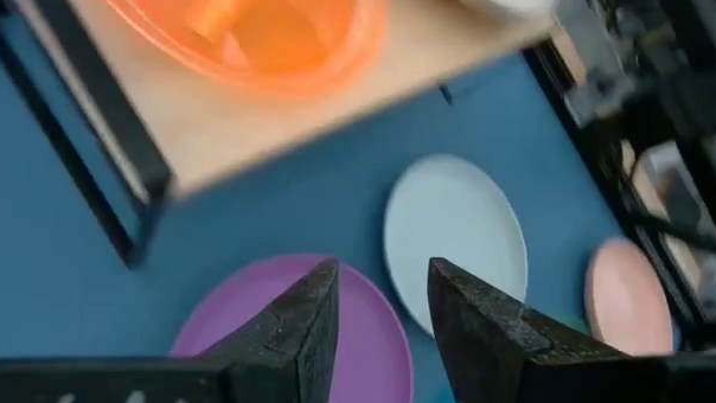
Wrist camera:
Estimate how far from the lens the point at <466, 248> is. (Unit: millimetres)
403

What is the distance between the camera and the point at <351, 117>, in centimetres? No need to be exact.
20

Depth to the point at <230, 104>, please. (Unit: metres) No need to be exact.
0.16

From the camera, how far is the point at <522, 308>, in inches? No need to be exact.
3

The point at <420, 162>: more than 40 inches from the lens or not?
no

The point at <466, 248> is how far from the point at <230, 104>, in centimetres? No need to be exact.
31

